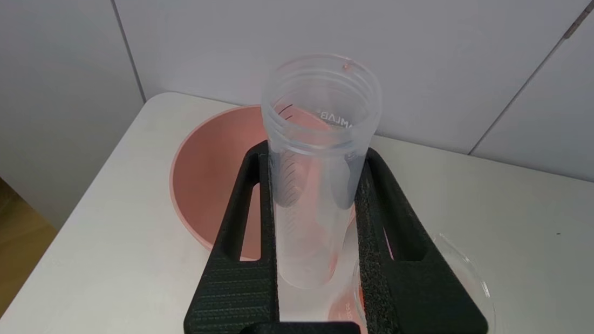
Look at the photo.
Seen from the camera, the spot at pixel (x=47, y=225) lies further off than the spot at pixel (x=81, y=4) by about 75.9 centimeters.
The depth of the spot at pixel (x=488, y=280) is 32.2 centimeters.
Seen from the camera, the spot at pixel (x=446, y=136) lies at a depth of 39.9 centimeters.
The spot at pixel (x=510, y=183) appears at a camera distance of 39.0 centimeters.
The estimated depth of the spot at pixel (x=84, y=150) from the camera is 55.3 centimeters.
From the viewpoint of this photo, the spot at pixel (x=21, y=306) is 27.2 centimeters away.
